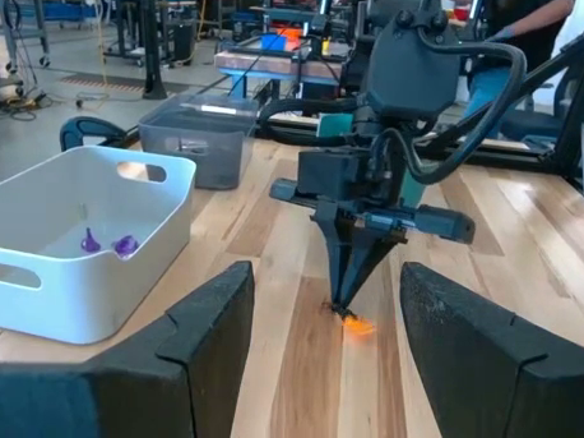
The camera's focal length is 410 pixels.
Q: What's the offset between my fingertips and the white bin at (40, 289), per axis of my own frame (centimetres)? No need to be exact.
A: 18 cm left, 9 cm down, 15 cm forward.
